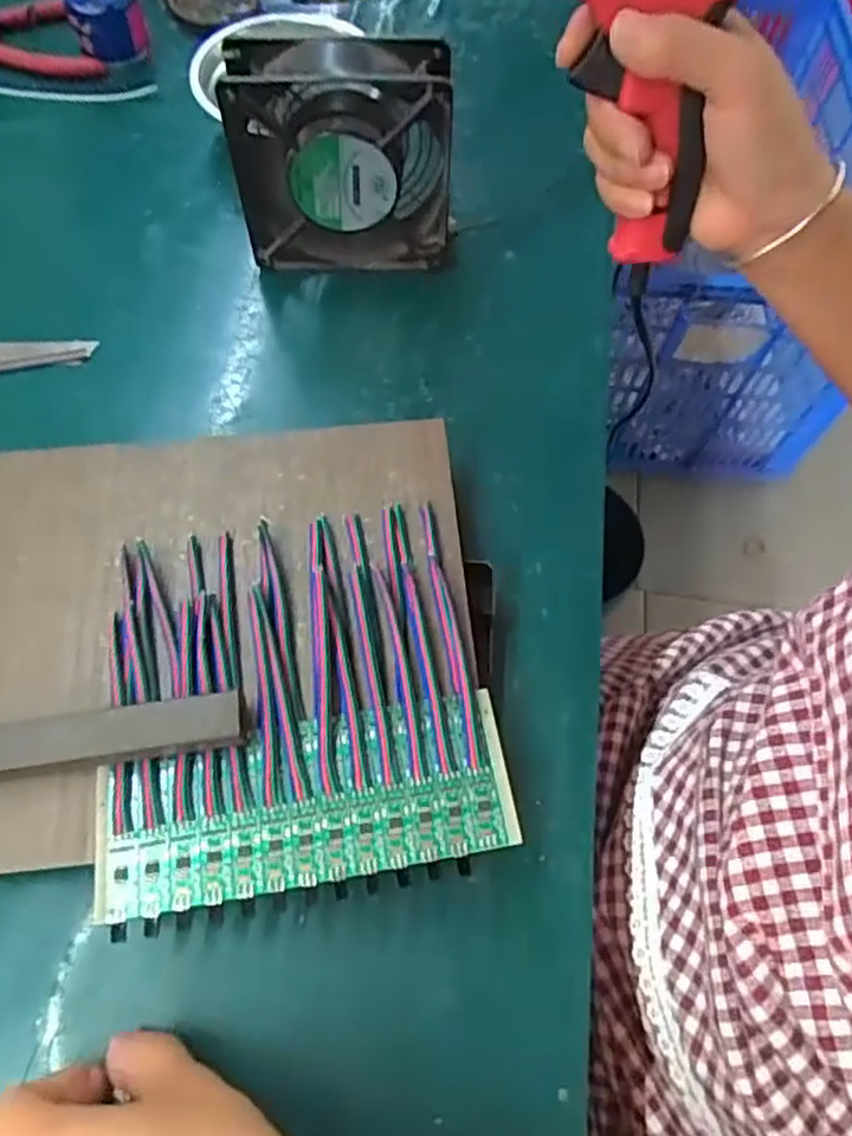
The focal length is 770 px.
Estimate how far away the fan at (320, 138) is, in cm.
45.4
